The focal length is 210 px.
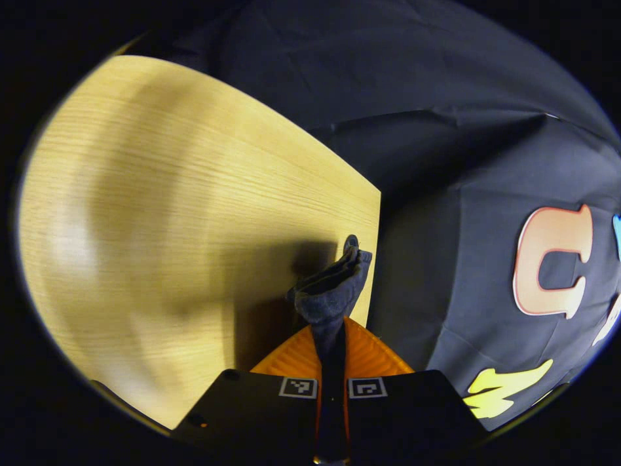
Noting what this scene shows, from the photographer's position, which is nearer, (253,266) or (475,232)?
(253,266)

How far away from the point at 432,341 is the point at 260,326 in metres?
0.357

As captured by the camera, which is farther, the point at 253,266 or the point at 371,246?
the point at 371,246

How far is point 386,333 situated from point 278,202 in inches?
15.13

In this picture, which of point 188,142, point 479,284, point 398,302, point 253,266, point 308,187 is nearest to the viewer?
point 188,142

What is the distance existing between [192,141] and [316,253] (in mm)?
183

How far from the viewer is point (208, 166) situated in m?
0.126

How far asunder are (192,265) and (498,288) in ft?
1.484

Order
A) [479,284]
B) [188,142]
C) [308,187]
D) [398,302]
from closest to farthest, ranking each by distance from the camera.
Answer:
[188,142] → [308,187] → [479,284] → [398,302]

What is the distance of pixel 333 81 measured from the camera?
1.176ft

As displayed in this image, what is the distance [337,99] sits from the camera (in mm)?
403

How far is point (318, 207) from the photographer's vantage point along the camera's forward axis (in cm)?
23.8

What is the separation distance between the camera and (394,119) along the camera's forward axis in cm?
39.4

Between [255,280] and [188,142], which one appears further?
[255,280]

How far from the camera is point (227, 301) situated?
147 mm

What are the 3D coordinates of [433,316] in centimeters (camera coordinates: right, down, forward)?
(23.5, 18.7, 32.6)

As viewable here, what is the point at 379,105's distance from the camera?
1.246 feet

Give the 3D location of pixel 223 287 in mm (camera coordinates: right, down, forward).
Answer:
(-67, 46, 145)

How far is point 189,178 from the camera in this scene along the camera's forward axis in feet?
0.383

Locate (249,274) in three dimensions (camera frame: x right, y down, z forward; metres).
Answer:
(-0.051, 0.038, 0.164)

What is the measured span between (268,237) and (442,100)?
0.478 metres

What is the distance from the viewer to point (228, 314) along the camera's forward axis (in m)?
0.147

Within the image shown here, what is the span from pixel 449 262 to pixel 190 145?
1.368 ft
